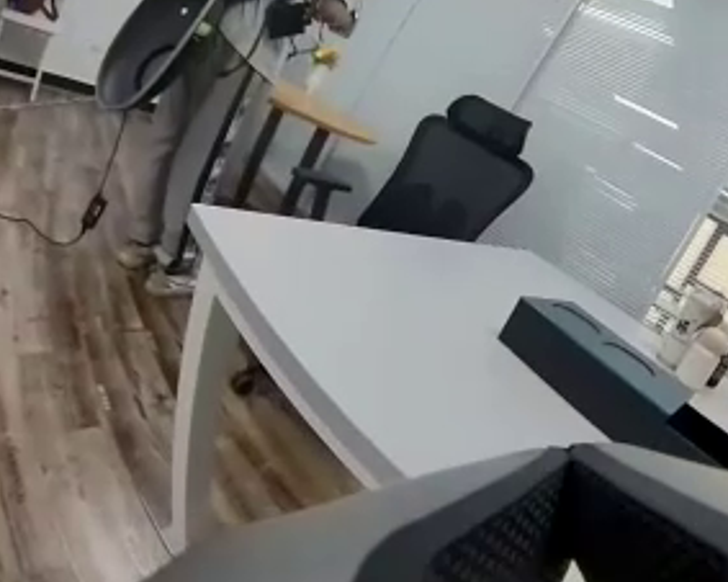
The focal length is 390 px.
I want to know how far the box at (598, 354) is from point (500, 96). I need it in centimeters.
181.4 centimeters

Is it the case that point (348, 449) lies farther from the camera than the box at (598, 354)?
no

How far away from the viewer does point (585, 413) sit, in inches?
14.9 inches

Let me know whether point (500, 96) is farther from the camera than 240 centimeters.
no

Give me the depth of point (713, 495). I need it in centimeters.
5.3 centimeters

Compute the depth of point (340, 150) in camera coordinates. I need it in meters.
2.596 meters

